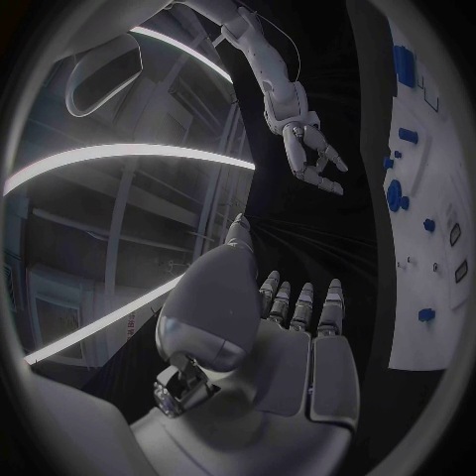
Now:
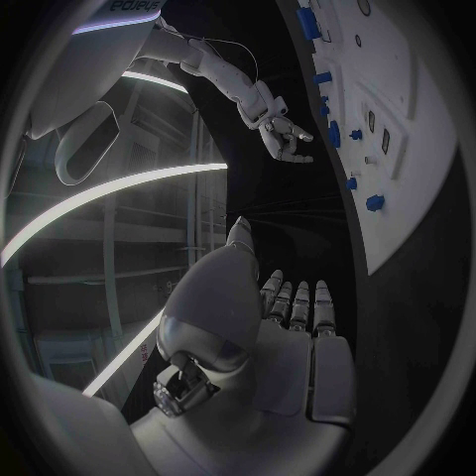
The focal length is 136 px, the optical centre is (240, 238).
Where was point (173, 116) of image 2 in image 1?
[210, 99]
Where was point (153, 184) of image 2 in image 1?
[177, 160]
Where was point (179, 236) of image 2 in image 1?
[192, 220]
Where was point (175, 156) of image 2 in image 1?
[204, 139]
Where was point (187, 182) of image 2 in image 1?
[211, 170]
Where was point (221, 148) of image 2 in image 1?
[253, 148]
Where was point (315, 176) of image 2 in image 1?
[343, 212]
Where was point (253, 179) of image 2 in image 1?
[279, 192]
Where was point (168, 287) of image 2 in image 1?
[169, 265]
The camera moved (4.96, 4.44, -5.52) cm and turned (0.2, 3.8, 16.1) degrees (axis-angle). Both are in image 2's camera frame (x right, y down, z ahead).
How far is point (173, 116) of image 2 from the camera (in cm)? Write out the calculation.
Match in image 1: (210, 99)
Lens distortion: too large to triangulate
Depth ~ 203.0 cm
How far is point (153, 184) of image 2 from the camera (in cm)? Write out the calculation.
Match in image 1: (177, 160)
Lens distortion: too large to triangulate
Depth ~ 187.2 cm
